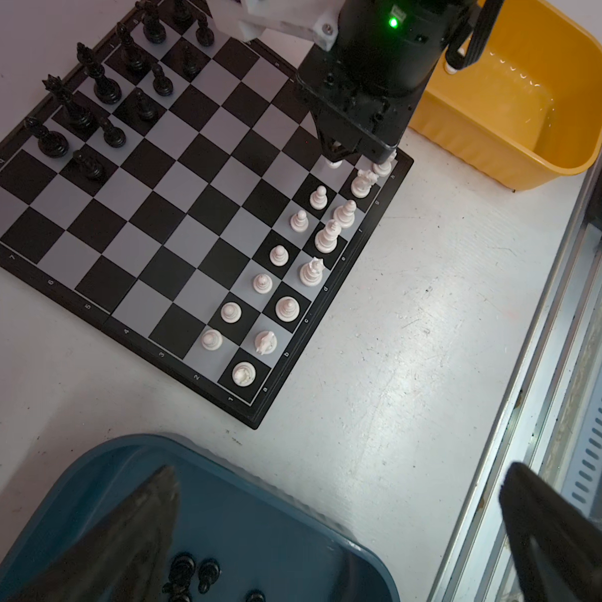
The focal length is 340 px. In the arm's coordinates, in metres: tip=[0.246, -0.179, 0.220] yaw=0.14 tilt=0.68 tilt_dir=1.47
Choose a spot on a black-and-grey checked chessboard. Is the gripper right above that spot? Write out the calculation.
Black-and-grey checked chessboard: pixel (142, 246)
Spot straight below the gripper: (287, 403)
Error right in the image: about -0.121 m
Error up in the image: about 0.121 m
Image right, in the arm's axes = (cos(yaw), sin(yaw)) = (cos(0.14), sin(0.14)) = (0.990, 0.140)
Image up, in the arm's axes = (-sin(yaw), cos(yaw)) = (-0.140, 0.990)
Move = error right * image right + error up * image up = -0.121 * (0.990, 0.140) + 0.121 * (-0.140, 0.990) = (-0.137, 0.103) m
New position = tip + move = (0.246, -0.179) + (-0.137, 0.103) = (0.109, -0.076) m
Distance to move = sqrt((-0.137)^2 + 0.103^2) = 0.171 m
Lined up (within 0.02 m)? 0.171 >= 0.02, so no
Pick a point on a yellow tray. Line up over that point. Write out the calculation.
Yellow tray: pixel (518, 114)
Spot straight below the gripper: (287, 403)
Error right in the image: about 0.261 m
Error up in the image: about 0.298 m
Image right, in the arm's axes = (cos(yaw), sin(yaw)) = (cos(0.14), sin(0.14)) = (0.990, 0.140)
Image up, in the arm's axes = (-sin(yaw), cos(yaw)) = (-0.140, 0.990)
Move = error right * image right + error up * image up = 0.261 * (0.990, 0.140) + 0.298 * (-0.140, 0.990) = (0.217, 0.332) m
New position = tip + move = (0.246, -0.179) + (0.217, 0.332) = (0.463, 0.153) m
Distance to move = sqrt(0.217^2 + 0.332^2) = 0.397 m
Lined up to begin with (within 0.02 m)? 0.397 >= 0.02, so no
